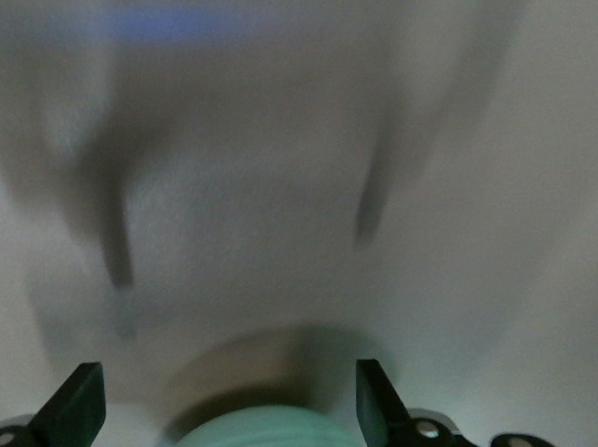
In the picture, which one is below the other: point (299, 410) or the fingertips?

point (299, 410)

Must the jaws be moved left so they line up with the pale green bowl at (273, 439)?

no

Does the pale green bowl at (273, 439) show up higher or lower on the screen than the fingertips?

lower

